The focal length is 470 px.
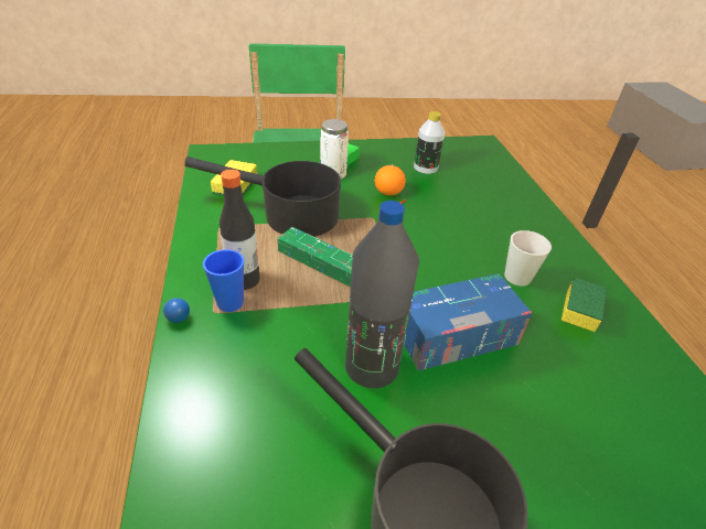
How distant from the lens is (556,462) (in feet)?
2.180

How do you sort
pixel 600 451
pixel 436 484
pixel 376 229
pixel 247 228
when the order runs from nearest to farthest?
pixel 376 229
pixel 436 484
pixel 600 451
pixel 247 228

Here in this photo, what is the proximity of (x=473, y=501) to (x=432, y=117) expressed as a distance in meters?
0.883

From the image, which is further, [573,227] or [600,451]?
[573,227]

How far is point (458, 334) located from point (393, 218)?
0.268 metres

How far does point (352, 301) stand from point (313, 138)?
1.737m

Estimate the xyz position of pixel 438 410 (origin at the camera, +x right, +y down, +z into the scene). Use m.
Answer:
(0.130, 0.222, 0.718)

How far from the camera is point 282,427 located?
2.243ft

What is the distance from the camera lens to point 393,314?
63.4cm

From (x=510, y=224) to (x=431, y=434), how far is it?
64.4 cm

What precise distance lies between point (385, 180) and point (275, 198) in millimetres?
289

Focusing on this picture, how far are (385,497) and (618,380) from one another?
0.442 metres

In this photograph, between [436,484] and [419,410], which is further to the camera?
[419,410]

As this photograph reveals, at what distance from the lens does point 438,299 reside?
78.4 centimetres

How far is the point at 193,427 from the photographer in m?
0.676

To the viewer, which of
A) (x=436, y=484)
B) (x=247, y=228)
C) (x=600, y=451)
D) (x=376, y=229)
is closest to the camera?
(x=376, y=229)

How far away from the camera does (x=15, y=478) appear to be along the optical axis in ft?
4.716

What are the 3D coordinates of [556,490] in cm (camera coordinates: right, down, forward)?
(27.3, 30.4, 63.4)

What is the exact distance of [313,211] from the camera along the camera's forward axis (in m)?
0.980

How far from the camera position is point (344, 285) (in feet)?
2.999

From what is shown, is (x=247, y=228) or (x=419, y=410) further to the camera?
(x=247, y=228)

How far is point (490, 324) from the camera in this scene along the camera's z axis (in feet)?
2.468

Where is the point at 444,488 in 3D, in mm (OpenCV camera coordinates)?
(120, 297, 624)
